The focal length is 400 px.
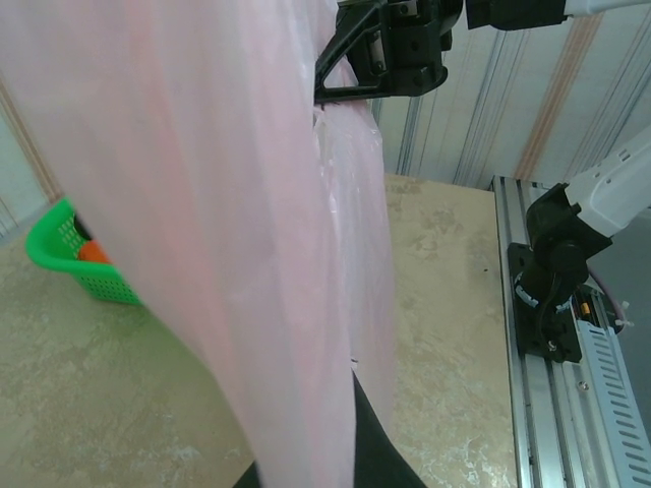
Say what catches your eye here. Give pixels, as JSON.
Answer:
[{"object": "bag", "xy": [203, 203]}]

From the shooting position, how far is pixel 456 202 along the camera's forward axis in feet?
2.298

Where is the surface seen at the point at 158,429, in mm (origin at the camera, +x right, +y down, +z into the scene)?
(-160, 184, 385)

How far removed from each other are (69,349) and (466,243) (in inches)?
21.82

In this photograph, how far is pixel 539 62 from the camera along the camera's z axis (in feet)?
2.087

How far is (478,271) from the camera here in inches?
22.49

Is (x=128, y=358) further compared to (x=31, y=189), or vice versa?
(x=31, y=189)

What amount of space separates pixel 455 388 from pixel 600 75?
0.555m

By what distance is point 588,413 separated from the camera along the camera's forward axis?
1.362ft

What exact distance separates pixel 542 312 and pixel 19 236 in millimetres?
744

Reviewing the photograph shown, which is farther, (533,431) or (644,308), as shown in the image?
(644,308)

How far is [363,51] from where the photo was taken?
0.938 feet

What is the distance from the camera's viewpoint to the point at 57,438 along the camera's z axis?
14.75 inches

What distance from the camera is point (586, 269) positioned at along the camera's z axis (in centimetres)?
44.8

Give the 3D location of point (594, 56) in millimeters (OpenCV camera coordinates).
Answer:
(426, -289, 612)

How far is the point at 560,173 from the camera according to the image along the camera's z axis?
73.7 centimetres

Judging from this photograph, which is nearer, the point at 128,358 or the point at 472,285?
the point at 128,358

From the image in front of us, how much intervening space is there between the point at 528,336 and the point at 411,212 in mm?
271
